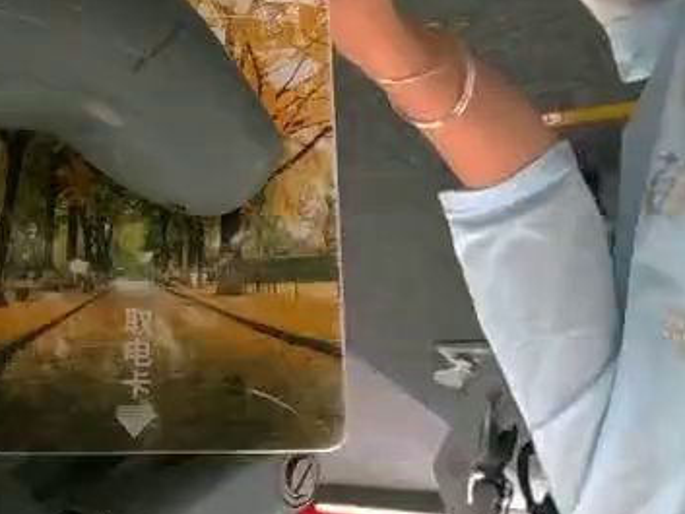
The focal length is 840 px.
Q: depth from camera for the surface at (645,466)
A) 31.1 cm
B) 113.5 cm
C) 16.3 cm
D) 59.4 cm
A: D)
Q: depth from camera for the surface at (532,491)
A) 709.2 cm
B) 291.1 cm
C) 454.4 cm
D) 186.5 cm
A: D)
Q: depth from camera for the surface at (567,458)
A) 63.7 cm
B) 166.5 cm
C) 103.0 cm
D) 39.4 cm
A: A)
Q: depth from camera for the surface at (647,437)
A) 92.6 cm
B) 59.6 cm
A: B)
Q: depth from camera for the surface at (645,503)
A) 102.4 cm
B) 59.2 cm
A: B)
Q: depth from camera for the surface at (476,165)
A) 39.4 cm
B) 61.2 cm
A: B)
